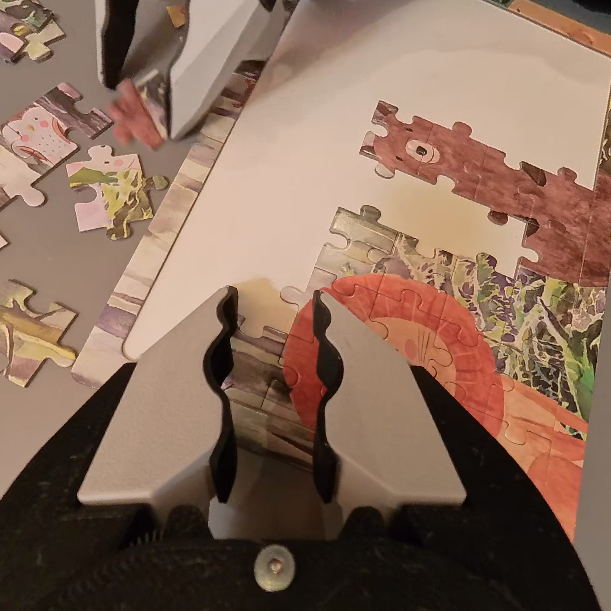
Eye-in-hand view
farther from camera: the spot at (211, 493) than the spot at (591, 20)? (Y/N)
=> N
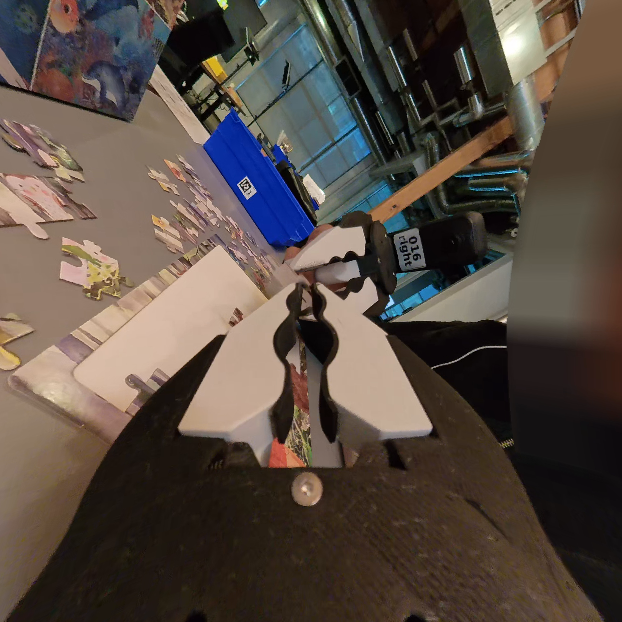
farther from camera: the spot at (23, 256) than the spot at (481, 411)? (Y/N)
=> N
